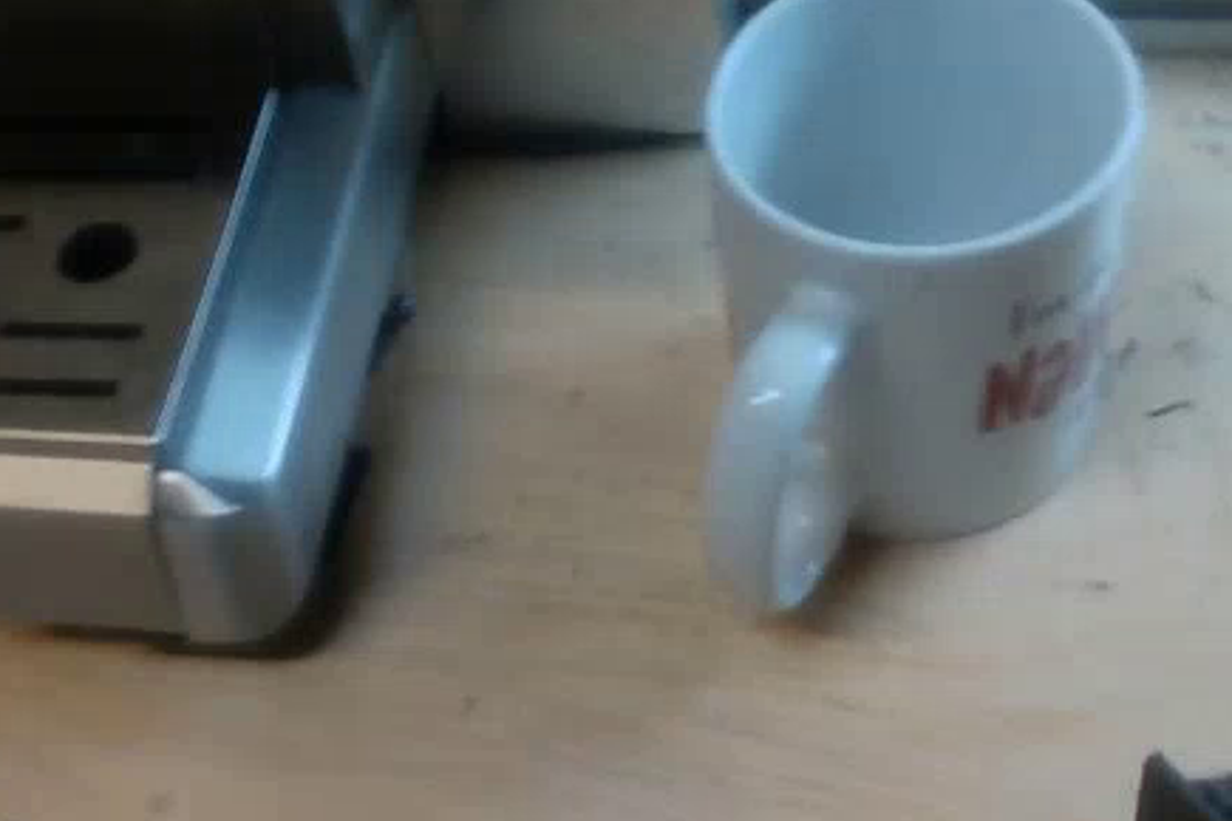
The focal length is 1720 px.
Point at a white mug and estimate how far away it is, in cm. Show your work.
Pixel: (927, 253)
Edges: (729, 284), (1111, 284)
Apparent size = 1111 - 729 = 382 px
Real size: about 7.3 cm
Distance = focal length * real size / apparent size = 1720 * 7.3 / 382 = 32.9 cm
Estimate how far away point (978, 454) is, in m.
0.360
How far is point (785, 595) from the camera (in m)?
0.357
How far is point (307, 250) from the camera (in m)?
0.388
